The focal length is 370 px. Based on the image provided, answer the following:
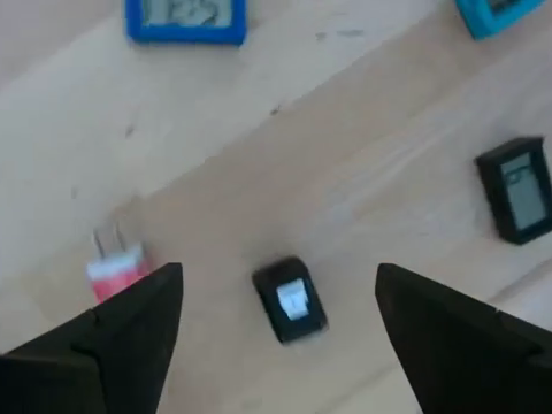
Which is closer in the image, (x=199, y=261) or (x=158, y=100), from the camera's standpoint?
(x=158, y=100)

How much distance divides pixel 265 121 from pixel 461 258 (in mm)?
158

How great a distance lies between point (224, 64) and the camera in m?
0.21

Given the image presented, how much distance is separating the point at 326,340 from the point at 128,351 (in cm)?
19.9

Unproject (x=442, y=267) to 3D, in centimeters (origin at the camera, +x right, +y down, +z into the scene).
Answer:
(10.8, 4.0, 25.3)

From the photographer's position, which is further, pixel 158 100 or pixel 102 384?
pixel 158 100

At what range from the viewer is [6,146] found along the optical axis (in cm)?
19.1

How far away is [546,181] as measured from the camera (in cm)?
24.1

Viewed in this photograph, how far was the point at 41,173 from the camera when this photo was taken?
0.20 meters

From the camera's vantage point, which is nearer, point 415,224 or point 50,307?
point 50,307

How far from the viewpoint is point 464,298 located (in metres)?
0.09

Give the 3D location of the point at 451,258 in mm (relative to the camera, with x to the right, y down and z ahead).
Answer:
(114, 34, 253)

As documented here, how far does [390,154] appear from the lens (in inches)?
9.17

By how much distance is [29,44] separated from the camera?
7.29 inches

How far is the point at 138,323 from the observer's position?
72 millimetres

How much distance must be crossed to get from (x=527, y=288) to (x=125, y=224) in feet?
0.88

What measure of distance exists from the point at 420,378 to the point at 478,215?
19.3cm

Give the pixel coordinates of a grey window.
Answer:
(520, 189)
